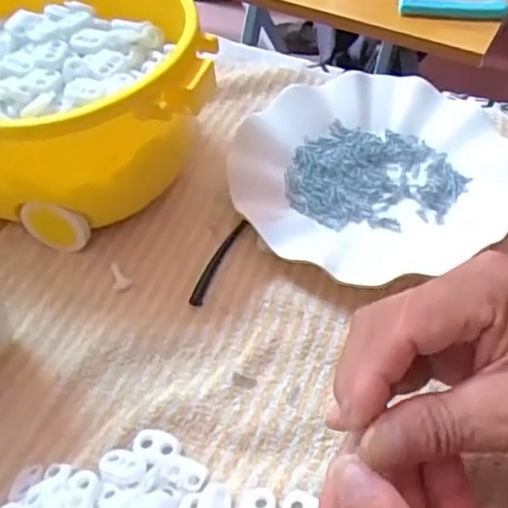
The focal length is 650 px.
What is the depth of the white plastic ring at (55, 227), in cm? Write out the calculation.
Edge pixels: (19, 213), (90, 238)
True size ≈ 4.4 cm
Size in the image = √((90 - 19)² + (238 - 213)²) = 75 px
Distance from the camera = focal length · true size / size in the image = 650 · 4.4 / 75 = 38.1 cm
